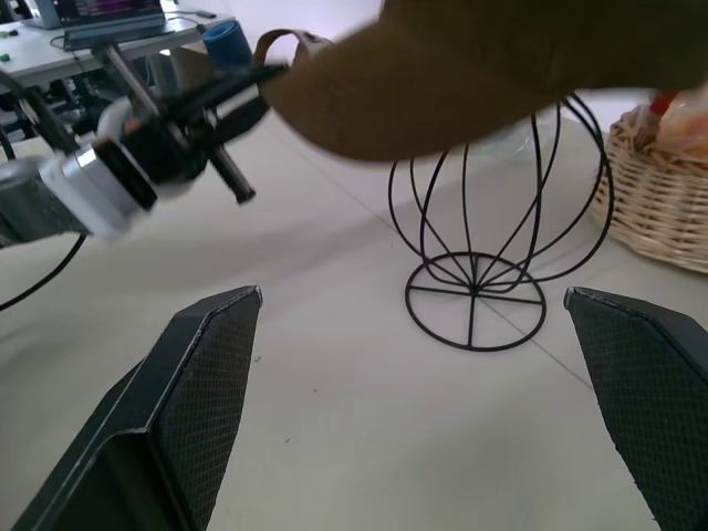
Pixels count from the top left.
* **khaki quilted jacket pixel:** no khaki quilted jacket in this image
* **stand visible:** yes
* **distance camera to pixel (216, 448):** 3.0 inches
